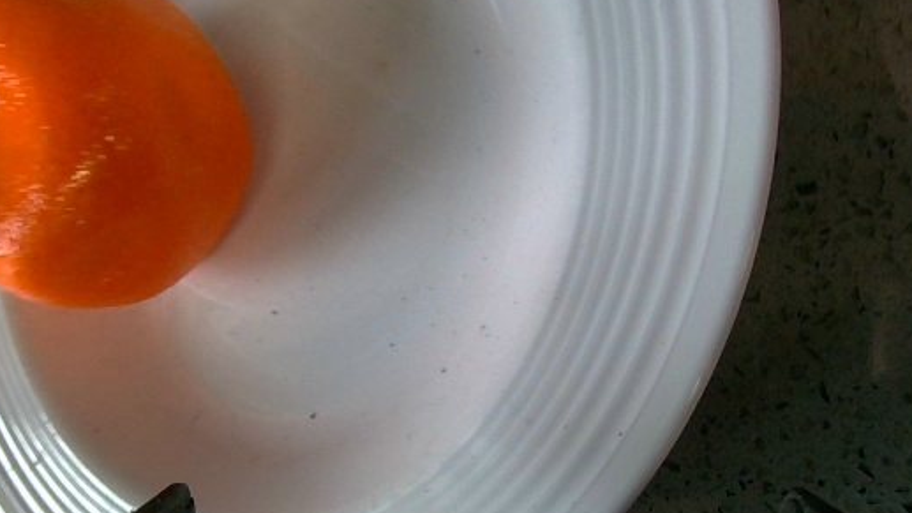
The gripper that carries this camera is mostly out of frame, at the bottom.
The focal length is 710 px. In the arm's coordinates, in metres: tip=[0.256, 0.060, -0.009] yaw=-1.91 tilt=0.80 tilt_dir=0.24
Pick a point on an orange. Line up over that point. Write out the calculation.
Orange: at (73, 138)
Spot straight below the gripper: (527, 499)
Error right in the picture ~ -0.078 m
Error up in the picture ~ 0.064 m
Picture right, in the arm's axes = (cos(yaw), sin(yaw)) = (cos(-1.91), sin(-1.91)) = (-0.333, -0.943)
Picture up, in the arm's axes = (-sin(yaw), cos(yaw)) = (0.943, -0.333)
Move = error right * picture right + error up * picture up = -0.078 * (-0.333, -0.943) + 0.064 * (0.943, -0.333) = (0.086, 0.052) m
Target = tip + move = (0.256, 0.060) + (0.086, 0.052) = (0.342, 0.112) m
Distance to move = sqrt(0.086**2 + 0.052**2) = 0.100 m
Lined up before moving (within 0.02 m)? 0.100 >= 0.02, so no
